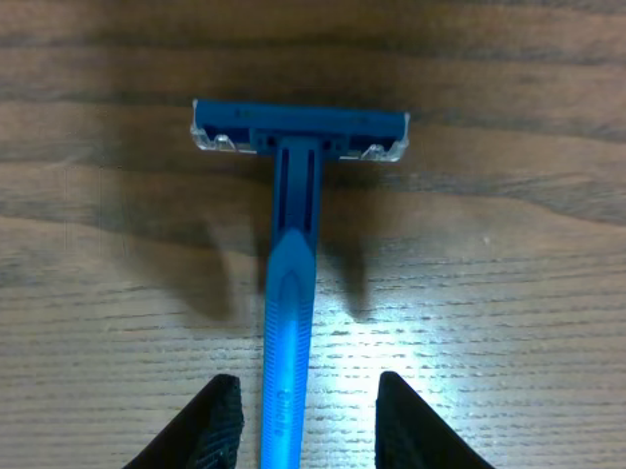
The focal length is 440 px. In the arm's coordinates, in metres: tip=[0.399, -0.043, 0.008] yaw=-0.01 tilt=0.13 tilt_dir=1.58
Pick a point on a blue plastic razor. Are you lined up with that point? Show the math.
Blue plastic razor: pixel (309, 135)
Where the gripper would land: (293, 387)
Error right in the image: about 0.003 m
Error up in the image: about 0.054 m
Image right, in the arm's axes = (cos(yaw), sin(yaw)) = (cos(-0.01), sin(-0.01)) = (1.000, -0.010)
Image up, in the arm's axes = (-sin(yaw), cos(yaw)) = (0.010, 1.000)
Move = error right * image right + error up * image up = 0.003 * (1.000, -0.010) + 0.054 * (0.010, 1.000) = (0.004, 0.054) m
Target = tip + move = (0.399, -0.043) + (0.004, 0.054) = (0.403, 0.011) m
Distance to move = sqrt(0.004^2 + 0.054^2) = 0.054 m
Lined up (within 0.02 m)? 0.054 >= 0.02, so no
